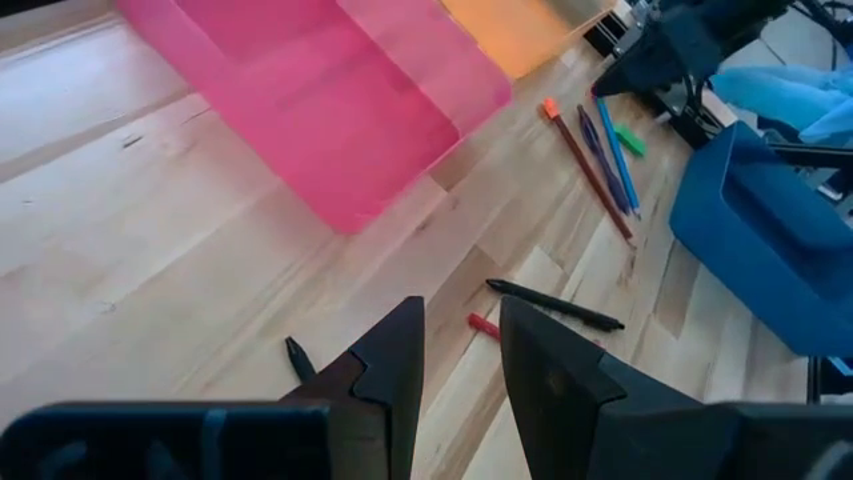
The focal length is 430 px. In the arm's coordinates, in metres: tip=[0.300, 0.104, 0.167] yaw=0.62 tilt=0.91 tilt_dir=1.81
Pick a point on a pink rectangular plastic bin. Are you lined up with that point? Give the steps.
Pink rectangular plastic bin: at (320, 92)
Where the gripper would land if lowered vertically: (317, 403)
Error right in the image ≈ -0.027 m
Error up in the image ≈ 0.231 m
Image right, in the arm's axes = (cos(yaw), sin(yaw)) = (cos(0.62), sin(0.62)) = (0.814, 0.581)
Image up, in the arm's axes = (-sin(yaw), cos(yaw)) = (-0.581, 0.814)
Move = error right · image right + error up · image up = -0.027 · (0.814, 0.581) + 0.231 · (-0.581, 0.814) = (-0.156, 0.172) m
Goal = tip + move = (0.300, 0.104) + (-0.156, 0.172) = (0.144, 0.276) m
Length of the move = √((-0.156)² + 0.172²) = 0.232 m
Lined up (within 0.02 m)? 0.232 ≥ 0.02, so no
